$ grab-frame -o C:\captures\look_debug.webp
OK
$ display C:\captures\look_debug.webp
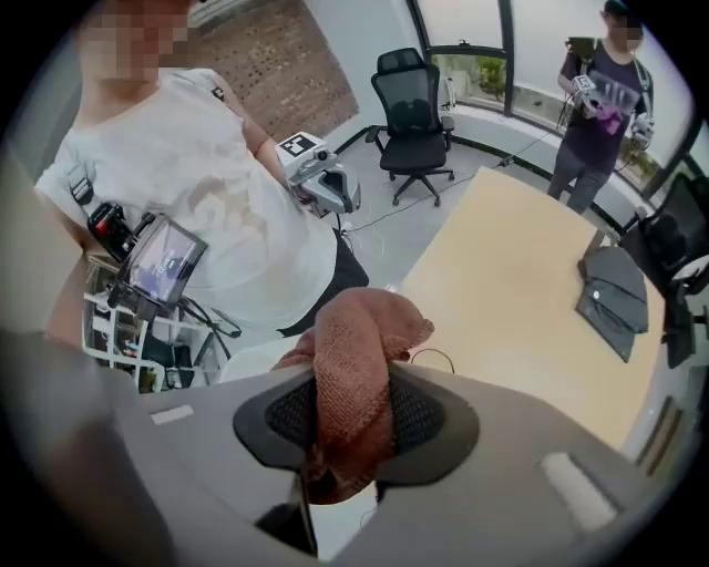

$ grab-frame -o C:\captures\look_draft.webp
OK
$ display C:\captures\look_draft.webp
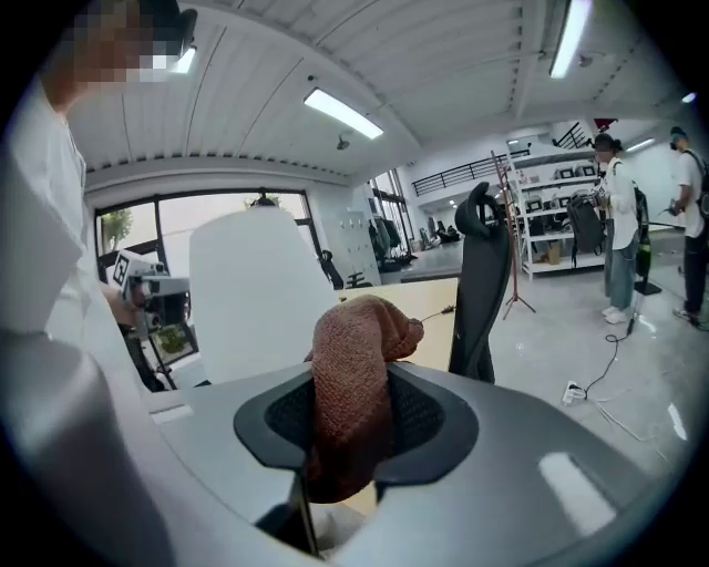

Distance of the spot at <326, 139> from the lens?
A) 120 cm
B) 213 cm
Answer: B) 213 cm
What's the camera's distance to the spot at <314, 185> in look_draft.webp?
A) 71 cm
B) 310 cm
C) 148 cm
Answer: B) 310 cm
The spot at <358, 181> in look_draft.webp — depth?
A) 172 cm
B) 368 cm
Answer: B) 368 cm
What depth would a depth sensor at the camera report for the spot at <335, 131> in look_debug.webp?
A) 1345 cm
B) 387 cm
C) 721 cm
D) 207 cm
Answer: D) 207 cm
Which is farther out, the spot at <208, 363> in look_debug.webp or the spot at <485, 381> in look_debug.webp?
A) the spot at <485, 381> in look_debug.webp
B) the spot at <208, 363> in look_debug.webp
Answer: B) the spot at <208, 363> in look_debug.webp
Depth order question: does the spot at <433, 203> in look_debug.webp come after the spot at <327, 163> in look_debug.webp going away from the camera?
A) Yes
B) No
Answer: A) Yes
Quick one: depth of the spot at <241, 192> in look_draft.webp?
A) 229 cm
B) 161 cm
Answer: A) 229 cm
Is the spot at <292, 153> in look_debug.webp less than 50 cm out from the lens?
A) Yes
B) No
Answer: A) Yes
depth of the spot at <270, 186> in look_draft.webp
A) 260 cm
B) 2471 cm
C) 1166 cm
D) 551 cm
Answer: A) 260 cm
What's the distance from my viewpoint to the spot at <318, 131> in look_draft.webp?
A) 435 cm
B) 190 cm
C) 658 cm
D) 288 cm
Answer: B) 190 cm
